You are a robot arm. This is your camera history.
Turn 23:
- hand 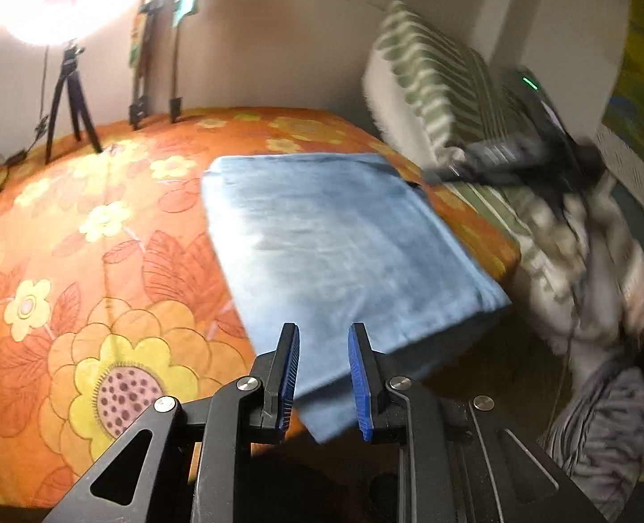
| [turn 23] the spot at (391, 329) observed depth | 0.179 m |
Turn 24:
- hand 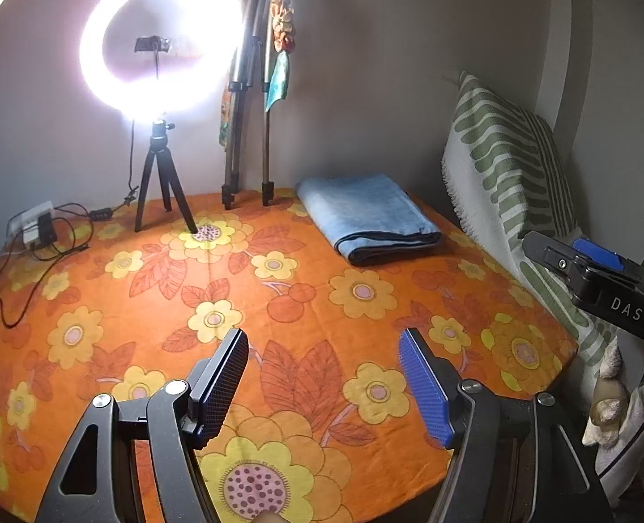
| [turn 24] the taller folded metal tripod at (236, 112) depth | 0.420 m |
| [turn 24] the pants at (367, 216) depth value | 0.487 m |
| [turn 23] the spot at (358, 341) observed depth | 0.102 m |
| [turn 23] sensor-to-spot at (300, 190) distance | 0.248 m |
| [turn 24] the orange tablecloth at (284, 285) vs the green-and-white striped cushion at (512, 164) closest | the orange tablecloth |
